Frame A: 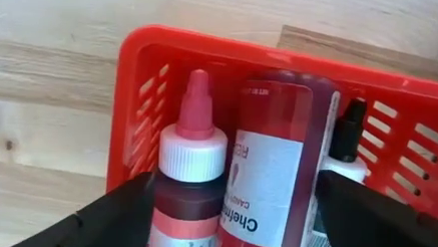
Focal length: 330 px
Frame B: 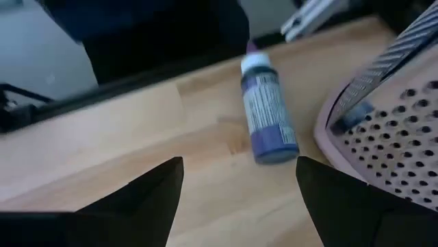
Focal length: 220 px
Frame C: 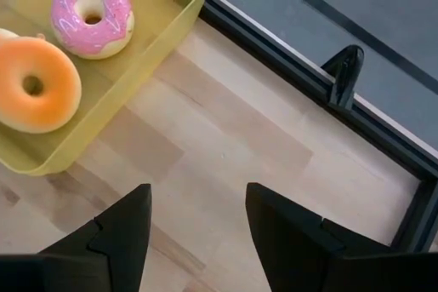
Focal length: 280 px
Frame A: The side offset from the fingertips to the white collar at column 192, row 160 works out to 18 mm left.
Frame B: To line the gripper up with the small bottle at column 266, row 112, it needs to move 24 mm right.
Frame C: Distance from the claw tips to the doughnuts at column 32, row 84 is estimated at 212 mm.
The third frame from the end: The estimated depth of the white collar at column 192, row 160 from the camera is 111 mm.
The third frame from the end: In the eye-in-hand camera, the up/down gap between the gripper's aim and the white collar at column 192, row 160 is 8 mm up.
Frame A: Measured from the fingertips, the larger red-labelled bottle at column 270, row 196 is 8 mm away.
